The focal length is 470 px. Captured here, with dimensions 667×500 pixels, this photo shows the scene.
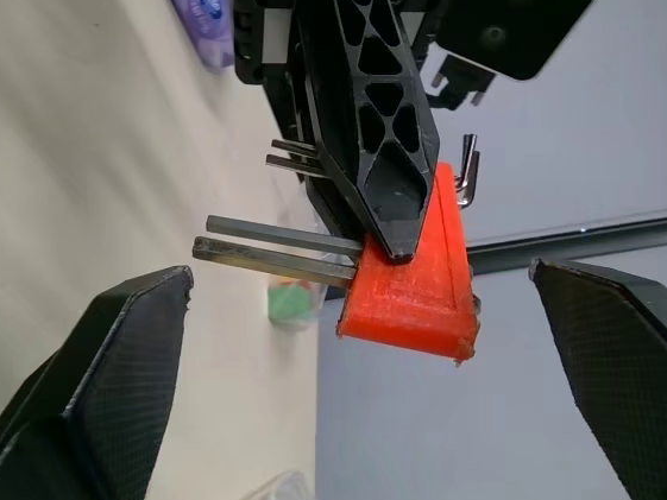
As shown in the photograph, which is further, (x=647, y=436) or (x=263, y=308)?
(x=263, y=308)

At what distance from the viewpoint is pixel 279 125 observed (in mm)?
137

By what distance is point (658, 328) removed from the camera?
7.0 centimetres

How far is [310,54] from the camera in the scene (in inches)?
4.38

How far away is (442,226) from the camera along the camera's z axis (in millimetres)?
112

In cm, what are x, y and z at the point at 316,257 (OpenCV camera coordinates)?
(-0.4, 0.2, 11.2)

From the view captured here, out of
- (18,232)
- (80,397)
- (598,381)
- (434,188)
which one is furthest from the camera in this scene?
(18,232)

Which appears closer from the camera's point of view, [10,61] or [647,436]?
[647,436]

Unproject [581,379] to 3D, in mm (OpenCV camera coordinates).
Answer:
(46, 24, 89)

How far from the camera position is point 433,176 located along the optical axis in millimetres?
108

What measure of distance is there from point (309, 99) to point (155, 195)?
210 mm

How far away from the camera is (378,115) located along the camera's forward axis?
0.345 ft

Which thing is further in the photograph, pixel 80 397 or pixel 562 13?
pixel 562 13

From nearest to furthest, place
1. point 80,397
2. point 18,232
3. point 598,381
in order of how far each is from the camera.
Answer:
point 80,397, point 598,381, point 18,232

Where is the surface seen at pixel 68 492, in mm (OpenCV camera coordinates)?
(-35, 32, 59)

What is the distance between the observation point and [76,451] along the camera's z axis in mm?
58

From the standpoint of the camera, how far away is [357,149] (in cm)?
10.4

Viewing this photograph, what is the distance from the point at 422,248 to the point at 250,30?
0.225 feet

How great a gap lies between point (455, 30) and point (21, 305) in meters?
0.188

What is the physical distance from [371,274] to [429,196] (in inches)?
0.90

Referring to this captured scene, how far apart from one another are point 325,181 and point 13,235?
143mm

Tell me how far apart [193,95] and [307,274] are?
1.080 ft

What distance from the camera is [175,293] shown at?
9.3 cm
